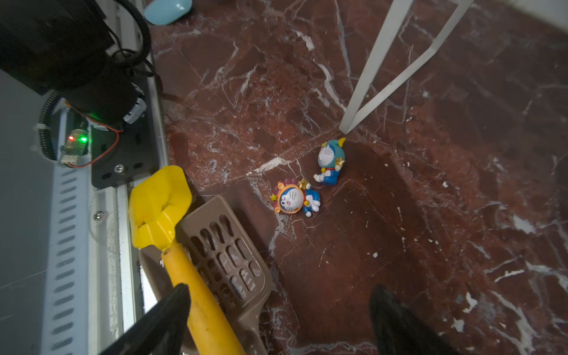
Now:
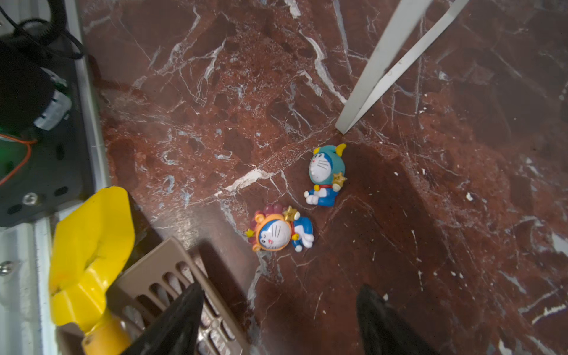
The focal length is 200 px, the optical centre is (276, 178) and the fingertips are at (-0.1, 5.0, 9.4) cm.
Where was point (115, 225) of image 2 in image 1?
[179, 186]
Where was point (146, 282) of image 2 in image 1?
[199, 226]
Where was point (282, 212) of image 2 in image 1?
[297, 183]
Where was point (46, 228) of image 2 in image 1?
[124, 191]
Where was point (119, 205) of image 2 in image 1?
[180, 176]
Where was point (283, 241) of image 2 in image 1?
[297, 203]
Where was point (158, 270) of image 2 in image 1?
[207, 219]
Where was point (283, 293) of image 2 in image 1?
[296, 246]
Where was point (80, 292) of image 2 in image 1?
[157, 225]
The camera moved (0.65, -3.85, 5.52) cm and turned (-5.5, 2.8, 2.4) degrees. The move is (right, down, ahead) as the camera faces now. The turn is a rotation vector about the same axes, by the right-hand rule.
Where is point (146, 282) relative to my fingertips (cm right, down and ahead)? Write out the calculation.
Match in image 1: (199, 226)
Lens distortion: small
Without the rotation = (199, 226) rotated by (5.5, -2.8, -2.4) degrees = (191, 210)
Shift in y = 210 − 282 = -72 px
Pixels from centre = 210 − 178 = 32 px
Depth = (focal length × move down − pixels from centre × move ahead) ÷ shift = (200 × (-3.85) − 32 × 5.52) ÷ (-72) = (-770 − 176.64) ÷ (-72) = -946.64 ÷ (-72) = 13.1 cm
Right of the camera ≈ -8.5 cm
Down from the camera ≈ 6.4 cm
From the fingertips = (right, down, depth) − fingertips = (-8.5, 6.4, 13.1) − (-0.1, 5.0, 9.4) = (-8.4, 1.4, 3.7) cm
Between the fingers? no
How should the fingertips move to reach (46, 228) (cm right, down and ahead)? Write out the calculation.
Match in image 1: (124, 191)
Lens distortion: small
Without the rotation = (124, 191) rotated by (5.5, -2.8, -2.4) degrees = (109, 179)
Shift in x = 109 − 46 = 63 px
Pixels from centre = 109 − 276 = -167 px
Depth = (focal length × move right − pixels from centre × move ahead) ÷ shift = (200 × 0.65 − (-167) × 5.52) ÷ 63 = (130 − (-921.84)) ÷ 63 = 1051.84 ÷ 63 = 16.7 cm
Right of the camera ≈ -19.4 cm
Down from the camera ≈ 3.9 cm
From the fingertips = (right, down, depth) − fingertips = (-19.4, 3.9, 16.7) − (-0.1, 5.0, 9.4) = (-19.3, -1.1, 7.3) cm
Between the fingers? no
